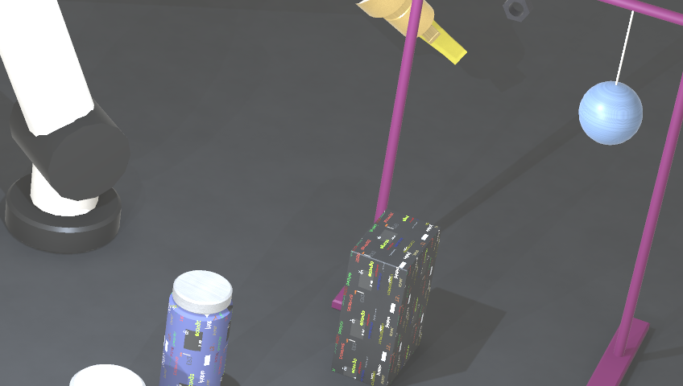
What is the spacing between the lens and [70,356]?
94.46 inches

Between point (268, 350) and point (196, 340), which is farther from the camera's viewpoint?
point (268, 350)

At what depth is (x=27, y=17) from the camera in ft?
7.829

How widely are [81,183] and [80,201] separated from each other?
40 mm

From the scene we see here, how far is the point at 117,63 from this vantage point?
2936mm

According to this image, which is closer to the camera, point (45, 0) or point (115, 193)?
point (45, 0)

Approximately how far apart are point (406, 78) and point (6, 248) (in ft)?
1.613

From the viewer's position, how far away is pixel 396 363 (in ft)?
7.971

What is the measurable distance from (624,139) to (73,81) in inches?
23.42

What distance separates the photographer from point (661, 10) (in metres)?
2.305

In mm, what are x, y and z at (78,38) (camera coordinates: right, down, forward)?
(-343, -202, 2980)

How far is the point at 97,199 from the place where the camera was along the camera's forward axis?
259.3cm

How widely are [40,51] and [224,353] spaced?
388 millimetres

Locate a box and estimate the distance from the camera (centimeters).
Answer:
(385, 298), 236.9 centimeters

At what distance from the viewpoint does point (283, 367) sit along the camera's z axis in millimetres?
2434

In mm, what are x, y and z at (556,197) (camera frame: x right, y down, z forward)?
(264, 5, 2805)

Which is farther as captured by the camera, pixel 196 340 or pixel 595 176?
pixel 595 176

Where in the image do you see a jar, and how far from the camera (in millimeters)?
[196, 330], 2266 millimeters

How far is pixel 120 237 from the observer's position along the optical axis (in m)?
2.600
